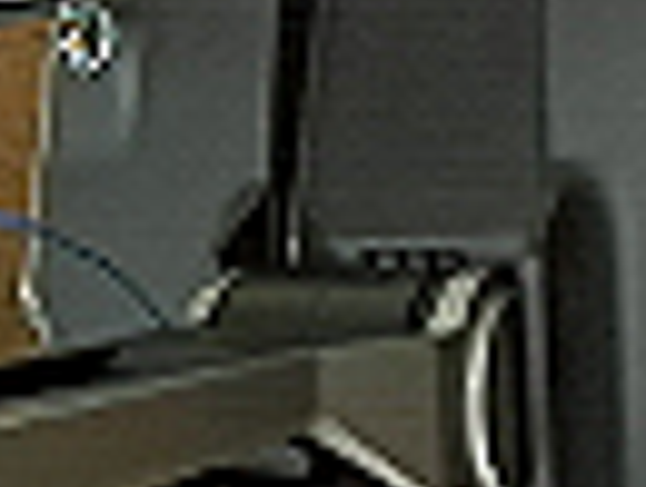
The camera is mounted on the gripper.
**Question:** Guess how far pixel (x=482, y=402) is from the lens. (in metres)
**Answer:** 0.412

**Question:** Q: distance between pixel (x=74, y=432) and pixel (x=412, y=144)? (in metres)
**Answer:** 0.359

**Question:** how much further back is pixel (x=173, y=104) compared to pixel (x=64, y=442)
(in metres)
**Answer:** 0.401

**Question:** In this image, is pixel (x=24, y=193) over 0.63 meters away from the camera? (yes/no)
**Answer:** yes

**Question:** Can you tell how far pixel (x=303, y=94) is from the camera? (in metres)
**Answer:** 0.612

